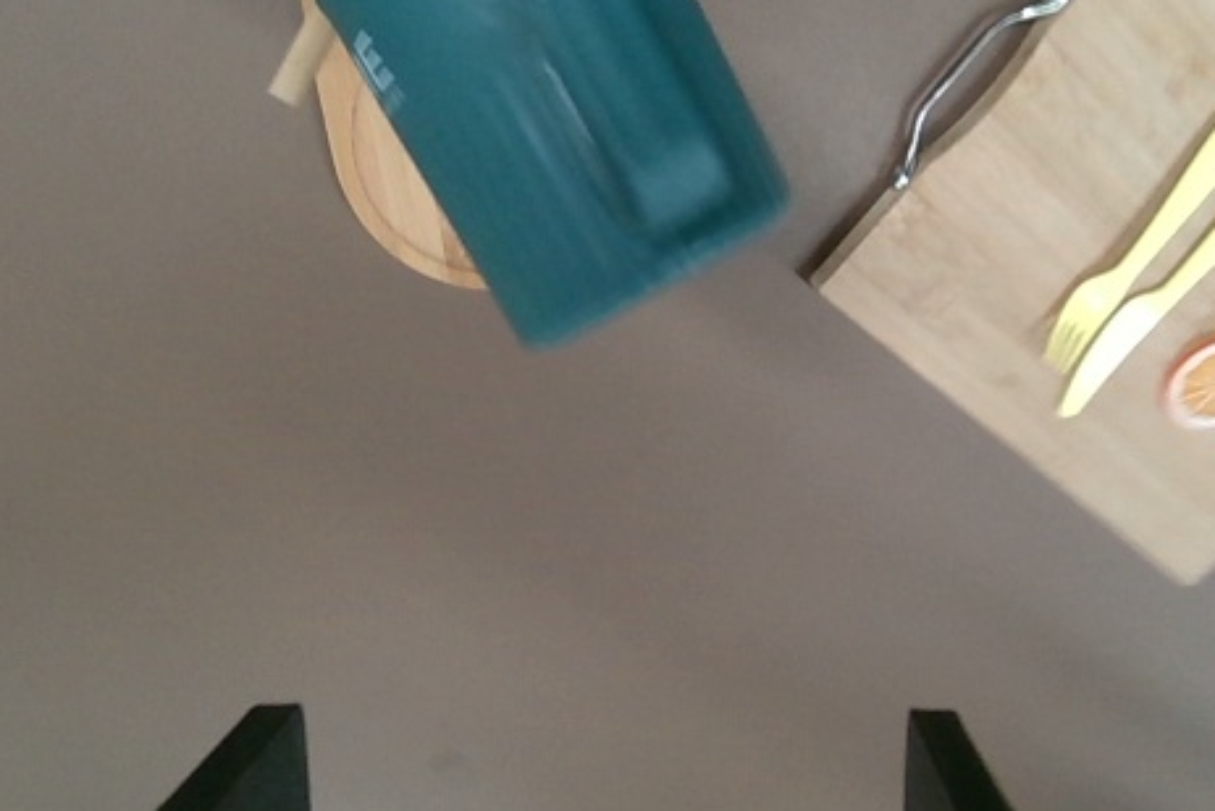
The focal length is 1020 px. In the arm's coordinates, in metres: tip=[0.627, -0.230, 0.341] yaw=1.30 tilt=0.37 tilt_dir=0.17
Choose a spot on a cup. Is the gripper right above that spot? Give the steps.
Cup: at (557, 69)
Going straight down, the gripper lands at: (521, 217)
Error right in the picture ≈ 0.004 m
Error up in the picture ≈ 0.099 m
Picture right, in the arm's axes = (cos(yaw), sin(yaw)) = (cos(1.30), sin(1.30)) = (0.267, 0.964)
Picture up, in the arm's axes = (-sin(yaw), cos(yaw)) = (-0.964, 0.267)
Move = error right × picture right + error up × picture up = 0.004 × (0.267, 0.964) + 0.099 × (-0.964, 0.267) = (-0.094, 0.030) m
New position = tip + move = (0.627, -0.230) + (-0.094, 0.030) = (0.533, -0.200) m
Distance to move = √((-0.094)² + 0.030²) = 0.099 m
Lined up (within 0.02 m)? 0.099 ≥ 0.02, so no
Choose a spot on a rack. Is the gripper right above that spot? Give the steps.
Rack: at (389, 187)
Going straight down, the gripper lands at: (521, 217)
Error right in the picture ≈ -0.057 m
Error up in the picture ≈ 0.019 m
Picture right, in the arm's axes = (cos(yaw), sin(yaw)) = (cos(1.30), sin(1.30)) = (0.267, 0.964)
Picture up, in the arm's axes = (-sin(yaw), cos(yaw)) = (-0.964, 0.267)
Move = error right × picture right + error up × picture up = -0.057 × (0.267, 0.964) + 0.019 × (-0.964, 0.267) = (-0.034, -0.050) m
New position = tip + move = (0.627, -0.230) + (-0.034, -0.050) = (0.593, -0.280) m
Distance to move = √((-0.034)² + (-0.050)²) = 0.060 m
Lined up (within 0.02 m)? 0.060 ≥ 0.02, so no
